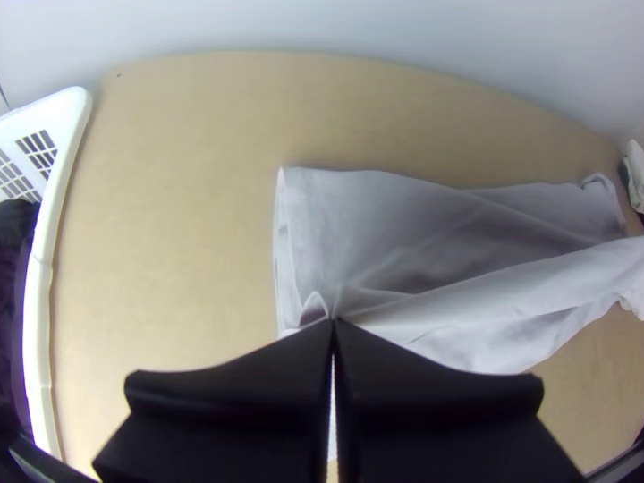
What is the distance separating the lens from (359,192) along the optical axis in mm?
242

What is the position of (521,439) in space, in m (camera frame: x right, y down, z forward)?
(0.032, 0.032, 0.034)

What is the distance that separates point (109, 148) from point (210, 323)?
208 mm

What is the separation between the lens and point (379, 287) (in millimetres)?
215

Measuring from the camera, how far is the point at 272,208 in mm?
259

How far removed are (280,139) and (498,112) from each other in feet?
1.165

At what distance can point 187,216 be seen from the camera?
0.241 m

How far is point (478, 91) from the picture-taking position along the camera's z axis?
0.410m

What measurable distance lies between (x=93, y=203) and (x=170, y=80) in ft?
0.559

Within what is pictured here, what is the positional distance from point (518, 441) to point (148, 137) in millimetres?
337

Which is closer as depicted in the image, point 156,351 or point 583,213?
point 156,351

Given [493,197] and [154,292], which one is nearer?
[154,292]

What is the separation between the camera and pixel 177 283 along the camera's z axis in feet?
0.721

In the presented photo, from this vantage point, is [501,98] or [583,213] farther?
[501,98]

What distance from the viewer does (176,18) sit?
0.347m

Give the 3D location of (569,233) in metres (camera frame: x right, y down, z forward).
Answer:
(0.318, -0.012, 0.304)

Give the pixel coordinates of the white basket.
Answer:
(43, 268)

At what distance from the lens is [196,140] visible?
0.271m
